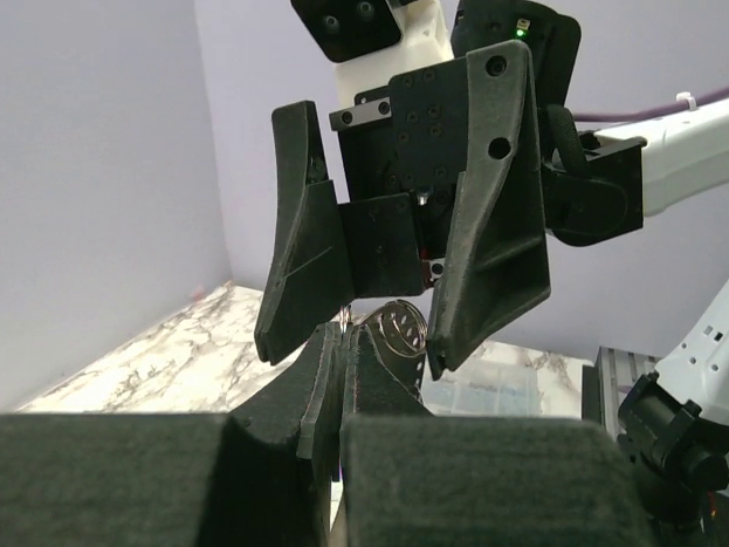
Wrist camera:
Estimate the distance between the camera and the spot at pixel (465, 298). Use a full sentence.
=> From where the picture was taken, the spot at pixel (465, 298) is about 14.4 centimeters away.
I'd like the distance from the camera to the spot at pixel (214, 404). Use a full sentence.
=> Seen from the camera, the spot at pixel (214, 404) lies at a depth of 63.1 centimeters.
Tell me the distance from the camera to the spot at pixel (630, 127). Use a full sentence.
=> The spot at pixel (630, 127) appears at a camera distance of 30.8 centimeters.
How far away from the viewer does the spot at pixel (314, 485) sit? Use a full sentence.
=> The camera's distance to the spot at pixel (314, 485) comes out to 6.2 centimeters.
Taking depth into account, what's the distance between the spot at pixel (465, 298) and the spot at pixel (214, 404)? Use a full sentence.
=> The vector from the spot at pixel (465, 298) to the spot at pixel (214, 404) has a length of 57.0 centimeters.
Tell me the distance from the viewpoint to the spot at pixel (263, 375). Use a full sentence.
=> The spot at pixel (263, 375) sits 69.4 centimeters from the camera.
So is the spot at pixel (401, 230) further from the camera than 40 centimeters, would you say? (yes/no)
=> no
